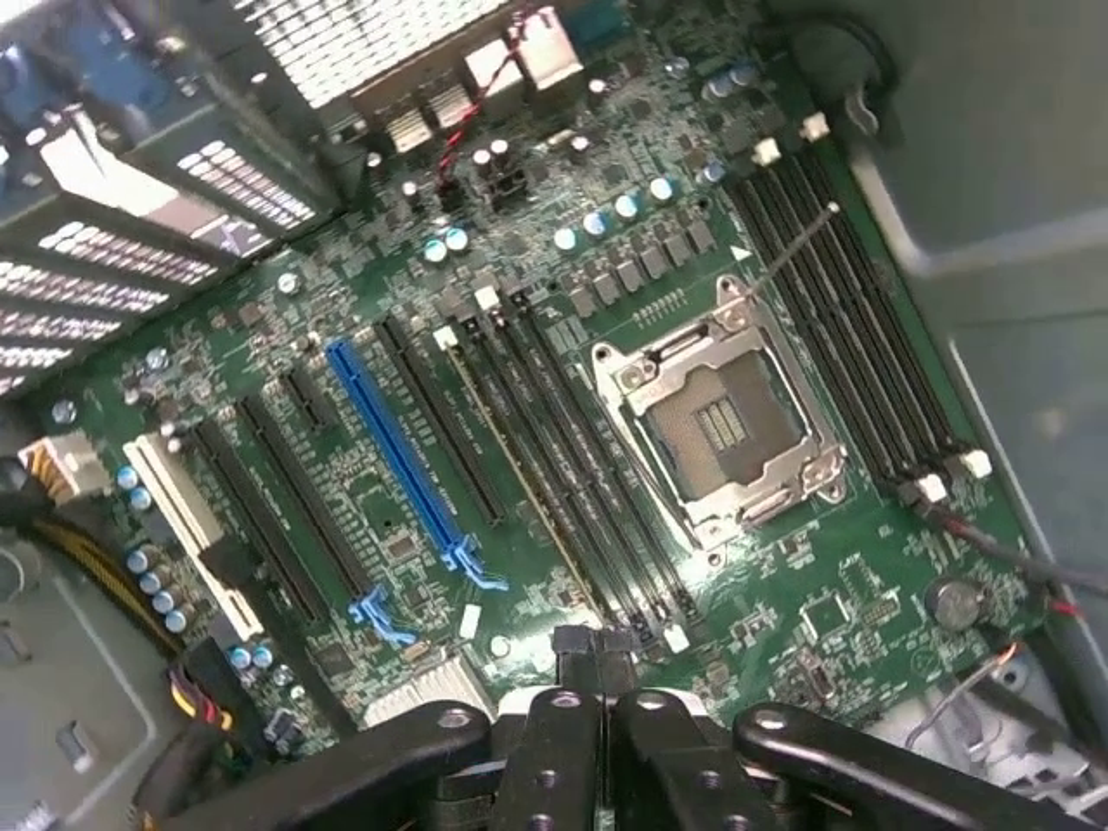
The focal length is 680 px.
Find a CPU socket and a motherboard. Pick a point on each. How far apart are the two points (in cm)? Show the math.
CPU socket: pixel (714, 405), depth: about 27.0 cm
Motherboard: pixel (617, 380), depth: about 26.5 cm
Difference across the image: about 4.0 cm
Depth difference = 27.0 - 26.5 = 0.5 cm
Straight-line distance = sqrt(difference across the image^2 + depth difference^2) = sqrt(4.0^2 + 0.5^2) = 4.0 cm
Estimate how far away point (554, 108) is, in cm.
25.5
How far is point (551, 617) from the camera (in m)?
0.276
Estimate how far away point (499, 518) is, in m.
0.262
